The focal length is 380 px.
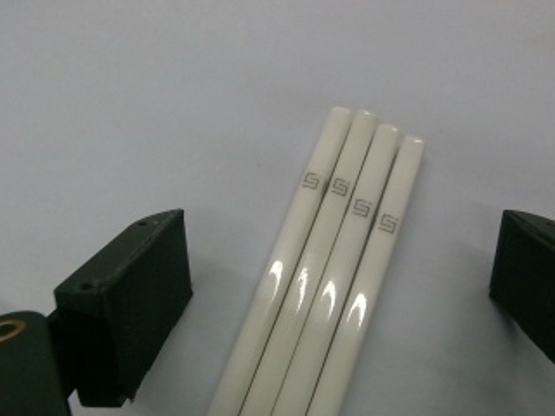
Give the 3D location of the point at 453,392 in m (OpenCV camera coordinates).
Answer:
(0.042, 0.044, 0.086)

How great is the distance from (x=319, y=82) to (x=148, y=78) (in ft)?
0.203

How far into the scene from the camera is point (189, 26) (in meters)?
0.152

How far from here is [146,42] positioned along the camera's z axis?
0.149m

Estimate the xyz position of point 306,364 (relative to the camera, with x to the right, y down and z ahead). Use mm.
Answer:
(7, 36, 86)

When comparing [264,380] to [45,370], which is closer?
[45,370]

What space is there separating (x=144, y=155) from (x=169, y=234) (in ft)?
0.176

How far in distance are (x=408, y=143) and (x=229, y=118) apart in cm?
5.9

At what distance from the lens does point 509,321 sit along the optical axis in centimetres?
9.3

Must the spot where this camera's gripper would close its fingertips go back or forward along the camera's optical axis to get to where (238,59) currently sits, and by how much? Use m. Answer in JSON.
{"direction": "forward", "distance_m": 0.030}

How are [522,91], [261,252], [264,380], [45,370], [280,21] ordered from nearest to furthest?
[45,370] < [264,380] < [261,252] < [522,91] < [280,21]

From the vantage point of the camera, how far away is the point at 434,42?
140 millimetres

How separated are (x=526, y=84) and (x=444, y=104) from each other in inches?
1.30

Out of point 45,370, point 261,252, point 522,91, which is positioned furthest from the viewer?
point 522,91

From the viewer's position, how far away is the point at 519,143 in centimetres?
11.7

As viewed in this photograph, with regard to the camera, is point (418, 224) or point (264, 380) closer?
point (264, 380)

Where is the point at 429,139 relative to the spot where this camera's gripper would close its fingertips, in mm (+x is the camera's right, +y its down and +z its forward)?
(31, -29, 9)

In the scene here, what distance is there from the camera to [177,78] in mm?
139

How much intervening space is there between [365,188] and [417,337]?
0.137ft

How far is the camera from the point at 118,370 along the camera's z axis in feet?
0.210

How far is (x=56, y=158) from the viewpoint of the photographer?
0.414ft

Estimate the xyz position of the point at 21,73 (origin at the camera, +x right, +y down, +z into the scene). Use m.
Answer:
(-0.093, -0.049, 0.145)

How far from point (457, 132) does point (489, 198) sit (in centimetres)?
2.5

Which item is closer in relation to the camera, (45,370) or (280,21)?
(45,370)

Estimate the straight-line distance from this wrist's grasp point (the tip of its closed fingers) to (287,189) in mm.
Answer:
20

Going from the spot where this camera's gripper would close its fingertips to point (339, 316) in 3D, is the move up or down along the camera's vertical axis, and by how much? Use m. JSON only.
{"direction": "down", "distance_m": 0.020}

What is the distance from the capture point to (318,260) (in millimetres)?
97
